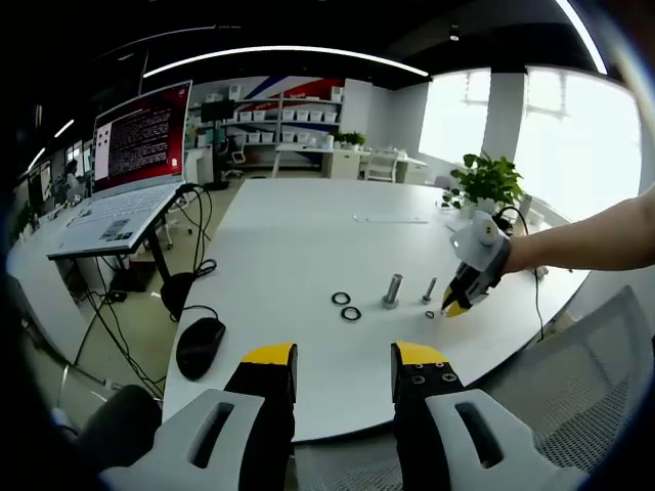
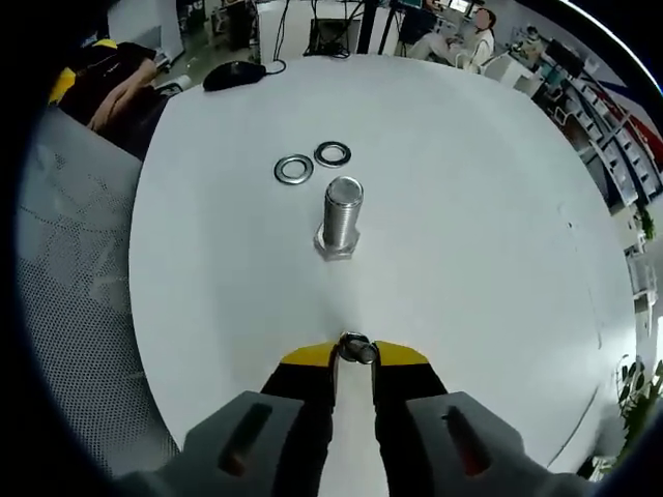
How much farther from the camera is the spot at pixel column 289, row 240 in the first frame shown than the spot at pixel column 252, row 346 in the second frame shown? 0.443 m
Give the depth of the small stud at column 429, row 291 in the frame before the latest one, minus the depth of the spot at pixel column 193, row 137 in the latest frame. 0.219 m
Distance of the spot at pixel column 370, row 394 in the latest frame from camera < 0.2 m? yes
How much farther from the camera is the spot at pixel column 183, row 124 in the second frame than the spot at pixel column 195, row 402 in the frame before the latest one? 0.155 m
